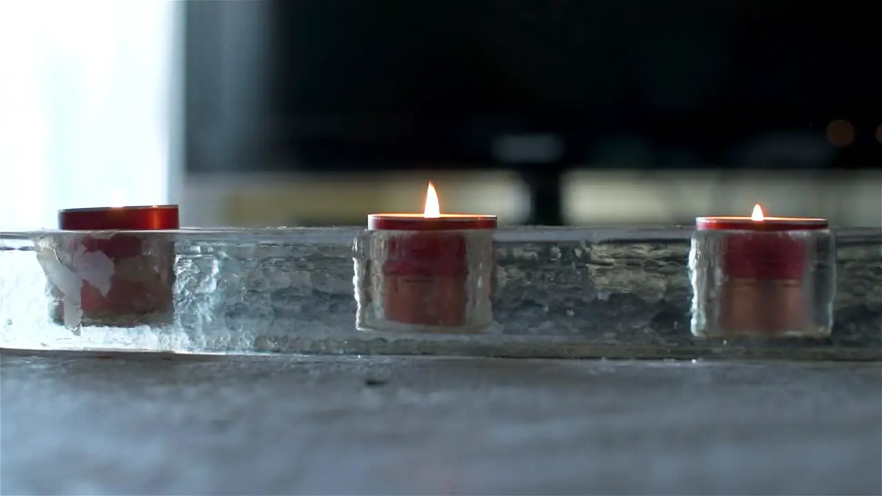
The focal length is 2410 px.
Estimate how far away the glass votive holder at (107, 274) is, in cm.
72.2
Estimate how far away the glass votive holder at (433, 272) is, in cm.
70.4
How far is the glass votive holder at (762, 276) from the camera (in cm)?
70.4
